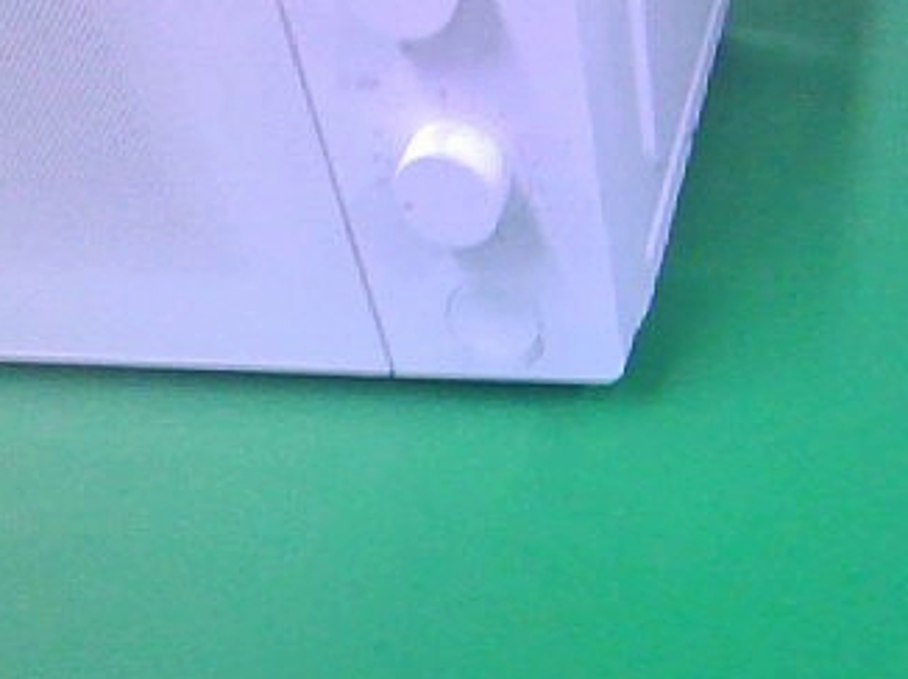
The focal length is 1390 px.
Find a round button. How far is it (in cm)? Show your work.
Position in the image: (449, 182)
Edges: (429, 237), (478, 128)
Apparent span = √((478 - 429)² + (237 - 128)²) = 120 px
Real span ≈ 4.1 cm
Depth = focal length × real span / apparent span = 1390 × 4.1 / 120 = 47.5 cm
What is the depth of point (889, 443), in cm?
50.9
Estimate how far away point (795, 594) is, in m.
0.466
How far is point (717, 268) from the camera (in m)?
0.573
